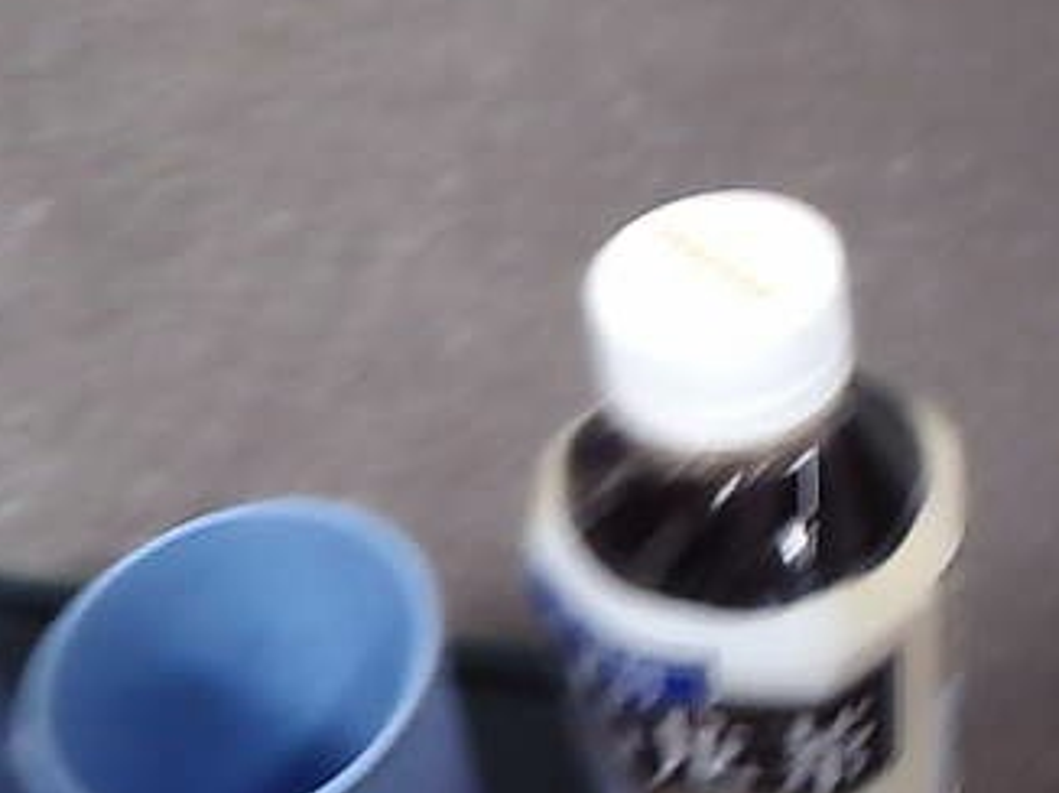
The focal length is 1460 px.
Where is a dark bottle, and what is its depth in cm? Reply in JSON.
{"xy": [752, 677], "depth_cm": 18.9}
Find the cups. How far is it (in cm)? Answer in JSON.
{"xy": [255, 736], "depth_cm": 34.2}
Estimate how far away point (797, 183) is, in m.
0.507
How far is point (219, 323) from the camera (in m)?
0.523
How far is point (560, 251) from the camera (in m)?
0.510
